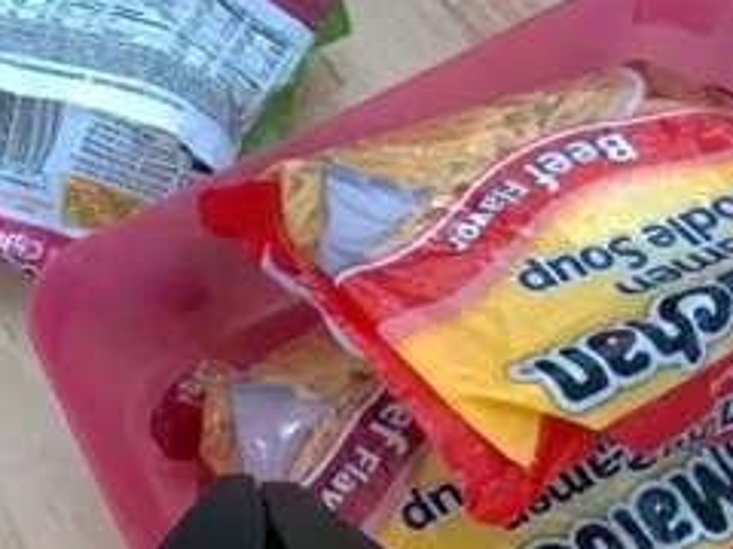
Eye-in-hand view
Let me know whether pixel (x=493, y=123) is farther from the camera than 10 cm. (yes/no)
Yes.
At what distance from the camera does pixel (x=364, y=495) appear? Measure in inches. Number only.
8.4
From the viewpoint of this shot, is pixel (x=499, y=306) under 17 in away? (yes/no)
Yes.
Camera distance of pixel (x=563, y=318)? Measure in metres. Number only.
0.192
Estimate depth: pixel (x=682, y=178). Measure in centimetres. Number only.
22.5
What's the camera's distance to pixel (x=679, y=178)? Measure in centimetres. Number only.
22.5
